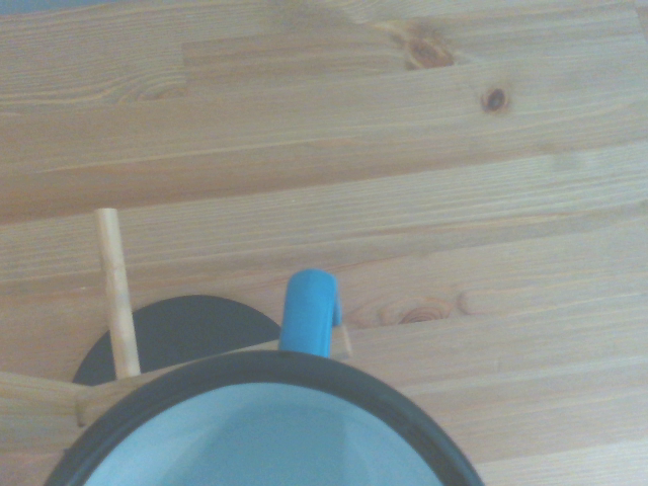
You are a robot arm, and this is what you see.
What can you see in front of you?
A mug with a dark rim hangs by its handle on a wooden peg stand with a dark round base, above a wooden surface.
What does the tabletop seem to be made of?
Wood
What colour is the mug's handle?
Blue
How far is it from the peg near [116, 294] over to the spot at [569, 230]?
Roughly 30.8 cm.
